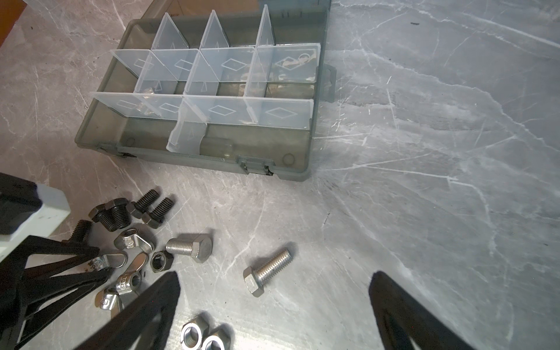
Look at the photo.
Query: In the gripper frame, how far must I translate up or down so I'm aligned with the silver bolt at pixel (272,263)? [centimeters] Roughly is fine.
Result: down by 8
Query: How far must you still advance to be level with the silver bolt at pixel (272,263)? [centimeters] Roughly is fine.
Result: 7
